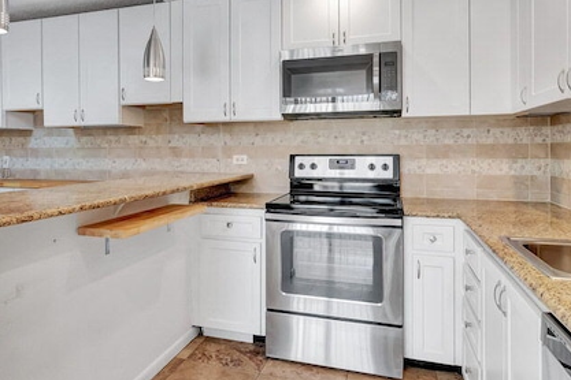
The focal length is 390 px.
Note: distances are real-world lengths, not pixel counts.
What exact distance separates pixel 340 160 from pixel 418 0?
1.09m

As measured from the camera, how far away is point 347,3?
7.78ft

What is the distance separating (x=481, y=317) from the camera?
167cm

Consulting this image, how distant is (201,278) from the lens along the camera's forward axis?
8.39 ft

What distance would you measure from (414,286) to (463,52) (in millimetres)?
1369

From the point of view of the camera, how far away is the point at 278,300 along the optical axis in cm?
235

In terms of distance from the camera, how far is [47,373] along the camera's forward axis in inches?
59.0

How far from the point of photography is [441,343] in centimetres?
222

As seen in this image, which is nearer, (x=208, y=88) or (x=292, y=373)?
(x=292, y=373)

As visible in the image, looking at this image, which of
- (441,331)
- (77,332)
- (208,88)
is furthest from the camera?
(208,88)

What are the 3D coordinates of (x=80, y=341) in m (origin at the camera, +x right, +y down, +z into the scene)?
(-0.84, 0.61, 1.65)

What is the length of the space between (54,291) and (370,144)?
6.70 feet

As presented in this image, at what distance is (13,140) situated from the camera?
3.68 m

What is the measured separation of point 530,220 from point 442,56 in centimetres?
104

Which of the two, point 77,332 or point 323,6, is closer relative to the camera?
point 77,332

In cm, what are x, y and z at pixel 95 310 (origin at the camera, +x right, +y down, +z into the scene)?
(-82, 51, 171)

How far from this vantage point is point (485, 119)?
254cm

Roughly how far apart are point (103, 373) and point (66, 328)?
13.9 inches

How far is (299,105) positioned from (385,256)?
1037 mm

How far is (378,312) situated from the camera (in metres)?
2.20

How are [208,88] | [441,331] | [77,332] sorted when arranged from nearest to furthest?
[77,332] → [441,331] → [208,88]

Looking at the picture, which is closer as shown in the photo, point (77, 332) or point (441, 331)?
point (77, 332)

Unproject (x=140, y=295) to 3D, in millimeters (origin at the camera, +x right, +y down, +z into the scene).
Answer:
(-736, 528, 2023)
